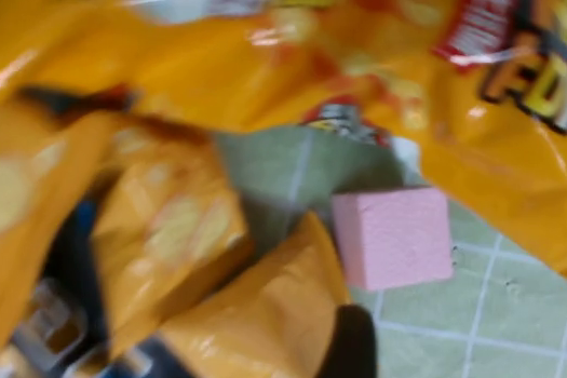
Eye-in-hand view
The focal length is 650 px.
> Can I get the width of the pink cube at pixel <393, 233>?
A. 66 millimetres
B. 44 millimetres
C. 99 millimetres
B.
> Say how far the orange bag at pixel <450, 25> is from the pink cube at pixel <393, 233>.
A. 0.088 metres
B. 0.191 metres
A.
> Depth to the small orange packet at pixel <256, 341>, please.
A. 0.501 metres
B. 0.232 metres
B.
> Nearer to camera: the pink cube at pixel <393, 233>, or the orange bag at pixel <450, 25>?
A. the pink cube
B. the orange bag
B.
